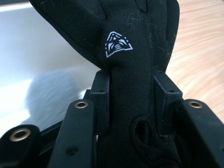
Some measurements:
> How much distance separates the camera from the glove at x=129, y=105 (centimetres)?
Roughly 8.5 cm.
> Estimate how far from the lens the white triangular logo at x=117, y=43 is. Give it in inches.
It's about 3.8 in away.
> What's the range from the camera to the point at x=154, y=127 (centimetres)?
About 8.5 cm.
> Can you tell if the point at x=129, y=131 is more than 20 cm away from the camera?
no
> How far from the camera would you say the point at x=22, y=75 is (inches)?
The point at x=22, y=75 sits about 11.3 in away.
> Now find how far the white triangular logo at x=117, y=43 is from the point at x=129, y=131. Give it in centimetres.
Best guess: 5.3 cm.
